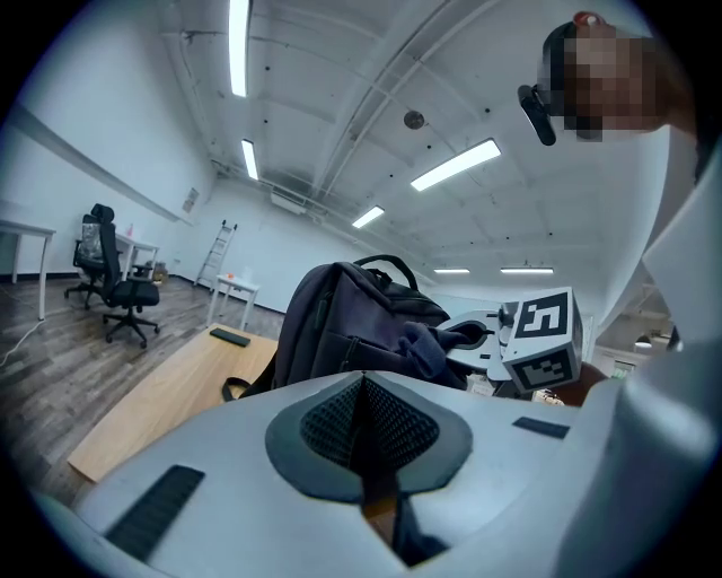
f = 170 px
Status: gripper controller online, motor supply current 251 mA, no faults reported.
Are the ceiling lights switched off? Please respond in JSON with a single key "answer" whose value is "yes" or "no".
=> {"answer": "no"}
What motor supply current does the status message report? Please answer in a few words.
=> 251 mA
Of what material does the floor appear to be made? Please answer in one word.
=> Wood
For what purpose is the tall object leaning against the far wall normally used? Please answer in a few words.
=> Climbing to reach high places
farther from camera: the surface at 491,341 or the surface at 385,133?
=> surface at 385,133
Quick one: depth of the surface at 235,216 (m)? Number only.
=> 3.77
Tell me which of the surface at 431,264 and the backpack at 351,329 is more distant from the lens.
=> surface at 431,264
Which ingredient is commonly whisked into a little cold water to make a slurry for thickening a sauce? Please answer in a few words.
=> Cornstarch (cornflour)
